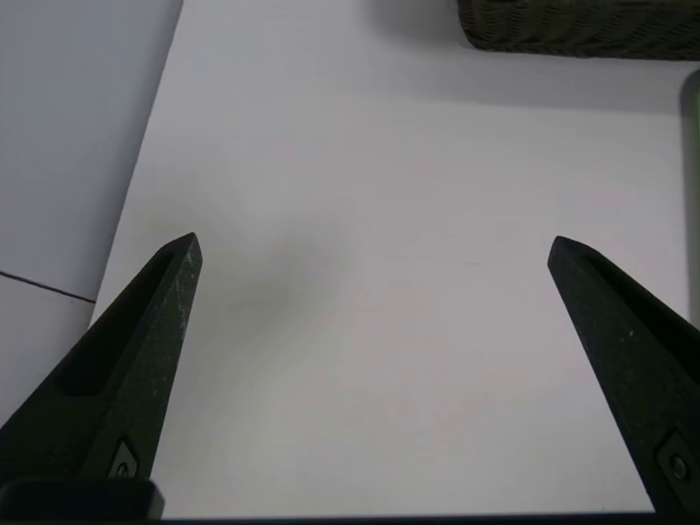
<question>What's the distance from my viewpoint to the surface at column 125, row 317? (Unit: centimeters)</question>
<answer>About 9.0 cm from the camera.</answer>
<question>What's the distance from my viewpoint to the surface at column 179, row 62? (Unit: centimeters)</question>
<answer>About 41.3 cm from the camera.</answer>
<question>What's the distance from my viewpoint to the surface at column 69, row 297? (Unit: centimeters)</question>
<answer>About 34.5 cm from the camera.</answer>
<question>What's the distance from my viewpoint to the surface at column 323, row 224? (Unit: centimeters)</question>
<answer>About 35.5 cm from the camera.</answer>
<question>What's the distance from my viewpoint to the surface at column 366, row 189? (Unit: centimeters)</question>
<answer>About 36.0 cm from the camera.</answer>
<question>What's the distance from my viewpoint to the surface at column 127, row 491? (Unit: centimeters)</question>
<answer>About 5.7 cm from the camera.</answer>
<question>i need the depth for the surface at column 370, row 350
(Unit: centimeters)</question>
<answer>32.4 cm or so.</answer>
